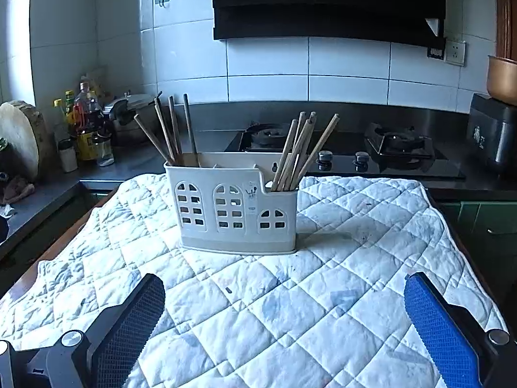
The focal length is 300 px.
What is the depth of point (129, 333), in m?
0.077
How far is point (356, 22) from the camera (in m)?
0.938
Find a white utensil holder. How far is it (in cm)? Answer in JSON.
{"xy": [228, 211], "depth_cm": 42.0}
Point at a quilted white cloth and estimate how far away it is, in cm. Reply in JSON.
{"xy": [289, 371], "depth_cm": 26.9}
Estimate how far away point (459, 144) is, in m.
1.034
